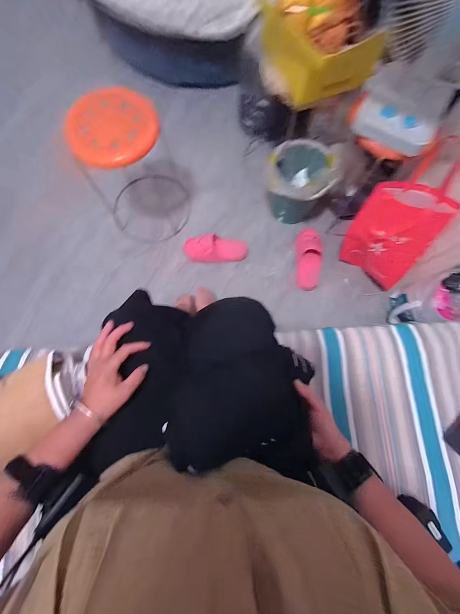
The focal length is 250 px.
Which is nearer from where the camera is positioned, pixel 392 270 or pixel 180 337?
pixel 180 337

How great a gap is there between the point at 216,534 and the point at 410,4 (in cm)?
101.8

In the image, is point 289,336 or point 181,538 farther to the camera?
point 289,336

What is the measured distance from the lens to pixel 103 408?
14.00 inches

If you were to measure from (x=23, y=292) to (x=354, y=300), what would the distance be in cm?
142.5

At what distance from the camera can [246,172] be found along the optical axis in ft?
4.399

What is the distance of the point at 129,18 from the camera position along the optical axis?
1.199 metres

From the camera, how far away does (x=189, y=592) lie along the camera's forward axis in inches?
6.26

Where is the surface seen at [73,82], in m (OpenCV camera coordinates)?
(-1.059, -1.524, 1.676)

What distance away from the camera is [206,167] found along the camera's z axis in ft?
4.167

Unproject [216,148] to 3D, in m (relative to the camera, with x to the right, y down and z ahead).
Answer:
(-0.069, -0.816, 1.272)

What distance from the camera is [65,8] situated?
141.6cm

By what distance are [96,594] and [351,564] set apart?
169 mm

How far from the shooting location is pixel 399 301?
3.298 feet

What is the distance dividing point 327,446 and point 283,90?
1.029 m

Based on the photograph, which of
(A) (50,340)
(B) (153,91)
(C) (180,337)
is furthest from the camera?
(B) (153,91)

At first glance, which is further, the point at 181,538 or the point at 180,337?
the point at 180,337

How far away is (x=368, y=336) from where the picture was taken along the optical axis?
1.734 feet

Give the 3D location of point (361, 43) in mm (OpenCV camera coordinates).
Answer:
(351, -705, 663)

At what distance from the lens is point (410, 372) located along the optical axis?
507 millimetres

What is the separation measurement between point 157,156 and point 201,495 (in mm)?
1162

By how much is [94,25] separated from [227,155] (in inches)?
47.85

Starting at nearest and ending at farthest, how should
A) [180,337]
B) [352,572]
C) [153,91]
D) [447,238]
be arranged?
[352,572] → [180,337] → [447,238] → [153,91]
